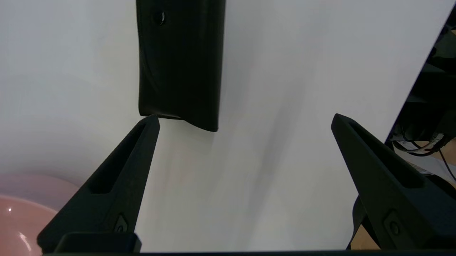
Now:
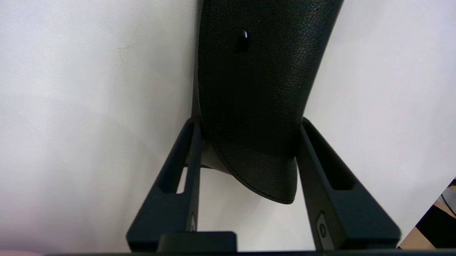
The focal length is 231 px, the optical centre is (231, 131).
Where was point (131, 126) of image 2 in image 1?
[114, 88]
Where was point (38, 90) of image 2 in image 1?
[57, 67]
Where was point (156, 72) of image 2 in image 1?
[126, 50]
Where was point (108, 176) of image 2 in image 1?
[103, 125]
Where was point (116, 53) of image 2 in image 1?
[100, 40]
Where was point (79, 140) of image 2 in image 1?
[82, 99]
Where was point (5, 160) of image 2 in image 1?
[40, 114]
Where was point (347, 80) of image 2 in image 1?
[265, 46]
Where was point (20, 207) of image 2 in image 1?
[50, 148]
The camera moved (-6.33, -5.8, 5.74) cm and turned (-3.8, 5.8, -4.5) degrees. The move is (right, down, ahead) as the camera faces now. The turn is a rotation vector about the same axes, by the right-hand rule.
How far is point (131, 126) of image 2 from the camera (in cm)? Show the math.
In image 1: (114, 88)
Lens distortion: small
Without the rotation = (114, 88) rotated by (3.8, -5.8, 4.5) degrees = (85, 58)
Parallax in y = 58 − 126 = -68 px
Pixels from centre = 58 − 131 = -73 px
Depth = (focal length × move down − pixels from centre × move ahead) ÷ parallax = (231 × (-5.8) − (-73) × 5.74) ÷ (-68) = (-1339.8 − (-419.02)) ÷ (-68) = -920.78 ÷ (-68) = 13.5 cm
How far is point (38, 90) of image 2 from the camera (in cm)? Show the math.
In image 1: (57, 67)
Lens distortion: small
Without the rotation = (57, 67) rotated by (3.8, -5.8, 4.5) degrees = (19, 28)
Parallax in y = 28 − 90 = -62 px
Pixels from centre = 28 − 131 = -103 px
Depth = (focal length × move down − pixels from centre × move ahead) ÷ parallax = (231 × (-5.8) − (-103) × 5.74) ÷ (-62) = (-1339.8 − (-591.22)) ÷ (-62) = -748.58 ÷ (-62) = 12.1 cm
